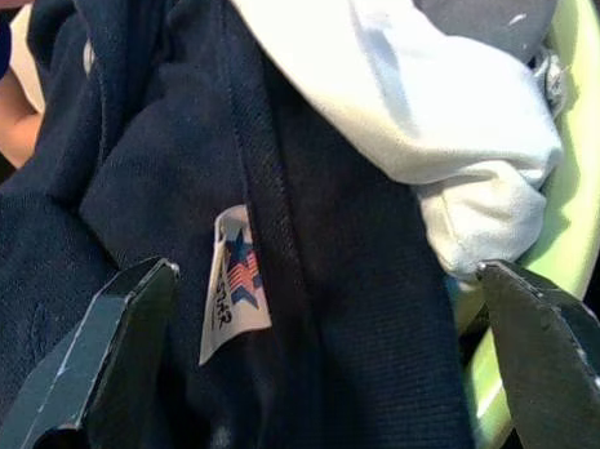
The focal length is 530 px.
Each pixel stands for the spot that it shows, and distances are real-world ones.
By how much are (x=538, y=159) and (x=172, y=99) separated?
0.318 ft

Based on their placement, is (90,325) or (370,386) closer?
(90,325)

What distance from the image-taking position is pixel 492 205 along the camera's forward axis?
114 millimetres

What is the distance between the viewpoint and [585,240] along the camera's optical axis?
121 millimetres

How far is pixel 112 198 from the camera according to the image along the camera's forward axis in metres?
0.14

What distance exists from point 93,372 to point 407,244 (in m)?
0.07

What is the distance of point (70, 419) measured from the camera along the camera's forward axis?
6.5 cm

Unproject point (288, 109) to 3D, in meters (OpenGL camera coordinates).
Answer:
(-0.003, 0.029, -0.130)

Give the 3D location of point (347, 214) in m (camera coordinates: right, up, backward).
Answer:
(0.011, 0.002, -0.126)

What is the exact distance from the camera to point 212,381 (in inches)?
4.93

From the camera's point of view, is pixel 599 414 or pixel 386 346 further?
pixel 386 346

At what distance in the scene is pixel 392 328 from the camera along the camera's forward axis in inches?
4.62

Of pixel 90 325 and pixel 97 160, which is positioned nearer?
pixel 90 325

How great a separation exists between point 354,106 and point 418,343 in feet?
0.17

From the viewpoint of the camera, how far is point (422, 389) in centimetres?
11.1

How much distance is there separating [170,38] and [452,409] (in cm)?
12.5

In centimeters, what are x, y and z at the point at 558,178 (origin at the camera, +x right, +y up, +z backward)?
(6.3, 1.1, -12.8)

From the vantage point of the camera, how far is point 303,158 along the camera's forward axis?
12.9cm

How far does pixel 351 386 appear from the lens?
118 millimetres

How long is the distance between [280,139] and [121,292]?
59 millimetres

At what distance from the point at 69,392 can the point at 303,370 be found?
62 millimetres
